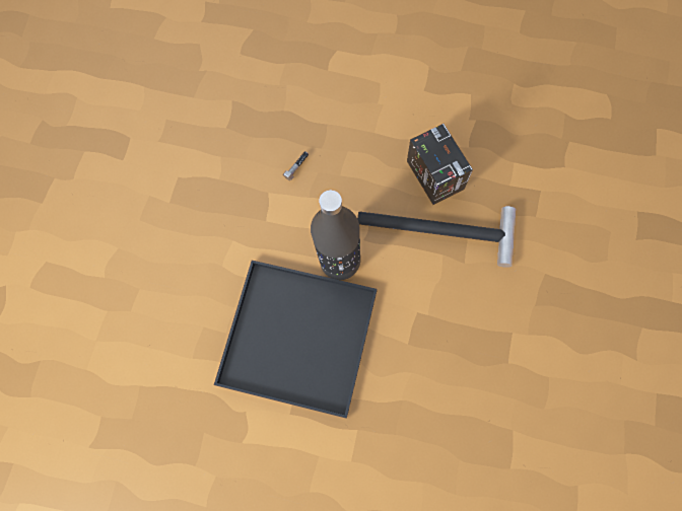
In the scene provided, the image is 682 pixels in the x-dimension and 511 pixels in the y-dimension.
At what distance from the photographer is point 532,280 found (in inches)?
40.11

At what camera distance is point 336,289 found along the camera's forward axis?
1.027 m

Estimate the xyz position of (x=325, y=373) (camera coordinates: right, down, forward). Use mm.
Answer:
(-27, 208, 986)

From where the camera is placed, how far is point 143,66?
117.8 cm

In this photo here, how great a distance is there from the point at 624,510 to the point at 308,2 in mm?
1141

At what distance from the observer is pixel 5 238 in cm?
108.5

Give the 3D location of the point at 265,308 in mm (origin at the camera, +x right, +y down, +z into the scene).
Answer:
(-137, 97, 1023)

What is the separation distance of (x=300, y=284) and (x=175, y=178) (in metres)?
0.329

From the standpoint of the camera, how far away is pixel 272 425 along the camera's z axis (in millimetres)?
969

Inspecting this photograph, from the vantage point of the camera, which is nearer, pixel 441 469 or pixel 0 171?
pixel 441 469

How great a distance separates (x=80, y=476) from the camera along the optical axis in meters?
0.961

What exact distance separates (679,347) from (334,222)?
26.28 inches

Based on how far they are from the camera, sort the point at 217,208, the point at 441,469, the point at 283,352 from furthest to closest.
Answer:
the point at 217,208 > the point at 283,352 > the point at 441,469

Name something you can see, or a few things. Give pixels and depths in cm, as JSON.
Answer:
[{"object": "bottle", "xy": [336, 237], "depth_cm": 83.1}, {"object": "hammer", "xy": [453, 229], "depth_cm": 102.6}, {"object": "tray", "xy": [296, 339], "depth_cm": 100.5}, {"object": "box", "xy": [438, 163], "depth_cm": 99.0}]

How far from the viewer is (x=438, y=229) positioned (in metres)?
1.029

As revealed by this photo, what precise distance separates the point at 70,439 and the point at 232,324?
33.4cm

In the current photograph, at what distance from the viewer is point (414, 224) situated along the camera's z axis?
1.032m
